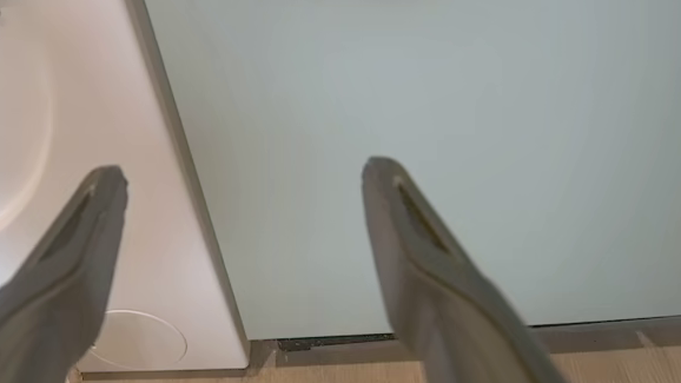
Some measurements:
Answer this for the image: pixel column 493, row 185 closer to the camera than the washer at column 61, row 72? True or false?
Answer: false
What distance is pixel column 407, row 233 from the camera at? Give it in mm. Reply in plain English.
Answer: From where the picture was taken, pixel column 407, row 233 is about 92 mm away.
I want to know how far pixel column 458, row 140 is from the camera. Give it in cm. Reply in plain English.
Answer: Pixel column 458, row 140 has a depth from the camera of 44.3 cm.
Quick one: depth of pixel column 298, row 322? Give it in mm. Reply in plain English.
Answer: Pixel column 298, row 322 lies at roughly 589 mm from the camera.
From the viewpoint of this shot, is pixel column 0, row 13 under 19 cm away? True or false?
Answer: false
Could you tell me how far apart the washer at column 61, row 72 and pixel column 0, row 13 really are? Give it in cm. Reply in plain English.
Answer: Taking depth into account, the washer at column 61, row 72 and pixel column 0, row 13 are 6.0 cm apart.
